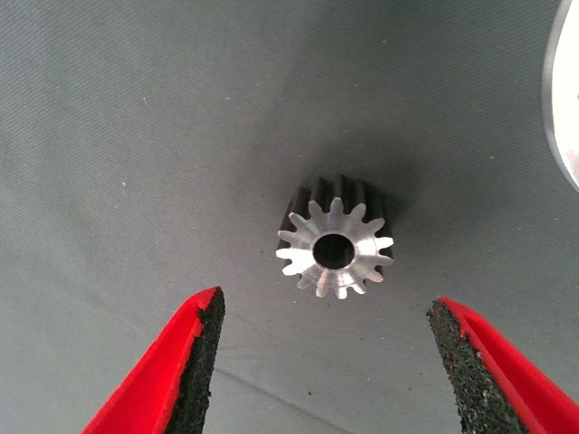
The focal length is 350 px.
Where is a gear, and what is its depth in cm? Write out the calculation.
Location: (335, 251)
Endpoints: (278, 232), (393, 242)
Apparent size = sqrt((393 - 278)^2 + (242 - 232)^2) = 115 px
Real size ≈ 3.9 cm
Depth = focal length * real size / apparent size = 350 * 3.9 / 115 = 11.9 cm
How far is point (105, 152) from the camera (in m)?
0.144
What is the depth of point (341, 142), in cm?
13.0
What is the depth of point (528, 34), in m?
0.108
